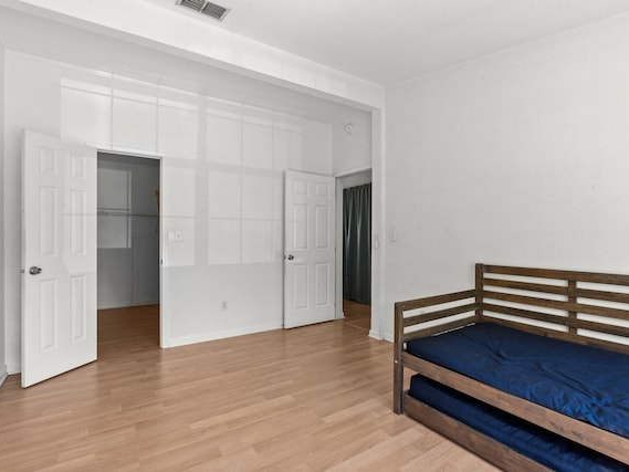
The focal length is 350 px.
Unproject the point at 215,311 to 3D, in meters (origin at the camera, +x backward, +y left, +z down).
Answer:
(-4.02, 1.15, 0.87)

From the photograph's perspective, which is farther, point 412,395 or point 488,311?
point 488,311

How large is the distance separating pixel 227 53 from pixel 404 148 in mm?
2004

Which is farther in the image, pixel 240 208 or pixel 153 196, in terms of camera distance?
pixel 153 196

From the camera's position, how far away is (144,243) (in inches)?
245

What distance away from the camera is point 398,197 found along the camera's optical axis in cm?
383

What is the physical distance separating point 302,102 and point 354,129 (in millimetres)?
833

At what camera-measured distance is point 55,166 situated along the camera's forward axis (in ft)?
9.85

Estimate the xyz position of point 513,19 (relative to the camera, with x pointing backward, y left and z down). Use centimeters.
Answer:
(-253, -146, -159)

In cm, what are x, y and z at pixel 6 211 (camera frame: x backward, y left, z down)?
(-295, 261, -21)

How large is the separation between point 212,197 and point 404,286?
2392mm

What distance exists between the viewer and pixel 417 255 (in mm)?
3624

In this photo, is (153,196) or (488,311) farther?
(153,196)

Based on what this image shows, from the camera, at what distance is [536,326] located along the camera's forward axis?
2.69m

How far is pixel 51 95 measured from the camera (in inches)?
125

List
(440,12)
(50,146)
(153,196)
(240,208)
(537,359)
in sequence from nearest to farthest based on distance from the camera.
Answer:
(537,359)
(440,12)
(50,146)
(240,208)
(153,196)

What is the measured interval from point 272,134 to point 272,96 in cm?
61

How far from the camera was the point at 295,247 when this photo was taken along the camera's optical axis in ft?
15.0

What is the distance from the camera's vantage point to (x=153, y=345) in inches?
150

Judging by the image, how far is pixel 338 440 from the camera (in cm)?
205

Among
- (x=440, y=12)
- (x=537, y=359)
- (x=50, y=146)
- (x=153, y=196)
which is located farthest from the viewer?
(x=153, y=196)

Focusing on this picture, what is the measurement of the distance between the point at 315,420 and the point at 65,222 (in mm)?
2718

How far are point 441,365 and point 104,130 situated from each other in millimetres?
3635
